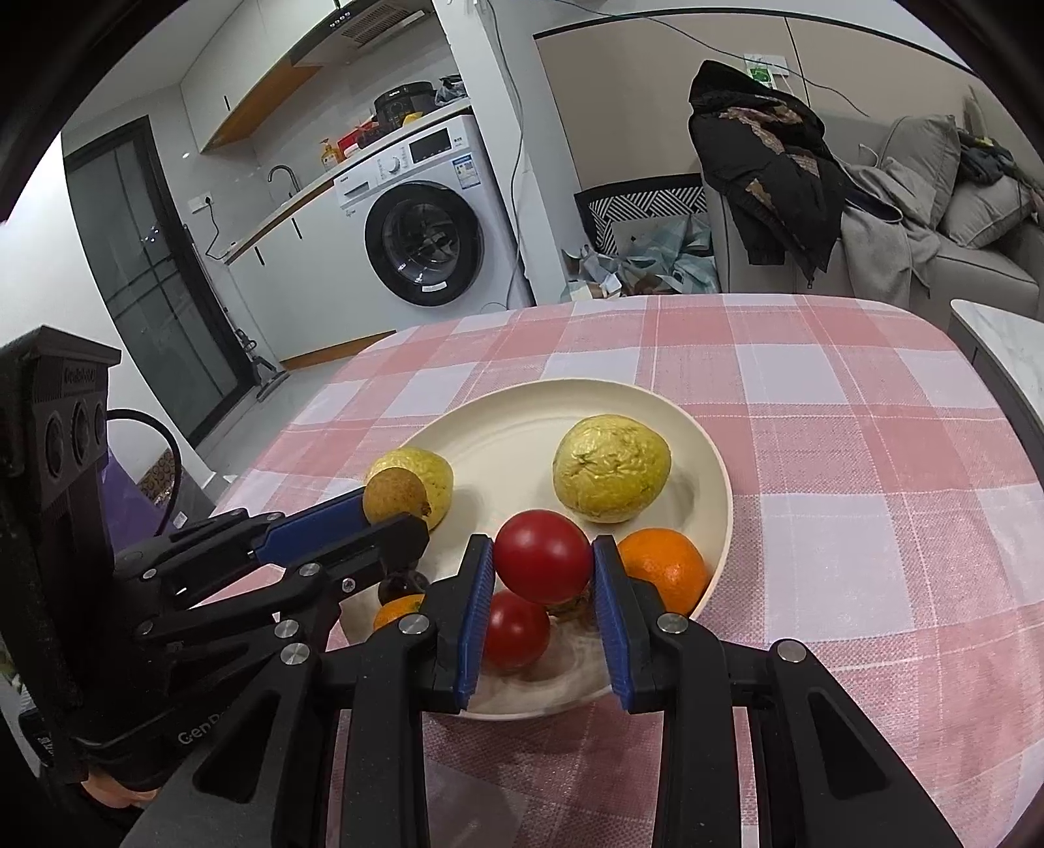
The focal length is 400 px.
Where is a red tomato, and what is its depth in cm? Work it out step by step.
Pixel: (541, 554)
Endpoints: (499, 531), (588, 582)
Apparent size = sqrt((588 - 499)**2 + (582 - 531)**2) = 103 px
Physical size ~ 3.0 cm
Distance from the camera = focal length * physical size / apparent size = 400 * 3.0 / 103 = 11.7 cm
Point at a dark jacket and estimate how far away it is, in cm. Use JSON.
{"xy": [759, 142], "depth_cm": 58.0}
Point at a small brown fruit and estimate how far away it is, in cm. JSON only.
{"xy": [397, 490], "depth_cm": 14.9}
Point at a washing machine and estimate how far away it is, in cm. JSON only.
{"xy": [436, 201], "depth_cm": 107.9}
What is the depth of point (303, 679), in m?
0.059
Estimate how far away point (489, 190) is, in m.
1.062
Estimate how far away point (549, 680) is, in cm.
13.9
